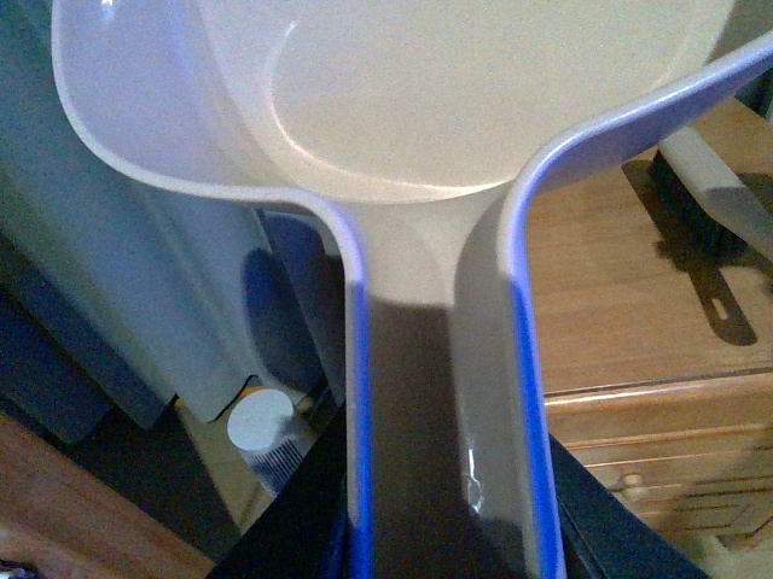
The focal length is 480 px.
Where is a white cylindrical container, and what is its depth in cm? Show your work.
Location: (272, 437)
Endpoints: (244, 457), (301, 417)
Apparent span = sqrt((301 - 244)**2 + (457 - 417)**2) = 70 px
Real span ~ 10.6 cm
Depth = focal length * real span / apparent span = 480 * 10.6 / 70 = 72.7 cm
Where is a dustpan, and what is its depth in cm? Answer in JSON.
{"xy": [408, 123], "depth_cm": 16.4}
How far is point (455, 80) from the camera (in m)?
0.159
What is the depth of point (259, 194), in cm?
8.8
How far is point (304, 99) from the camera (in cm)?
17.9
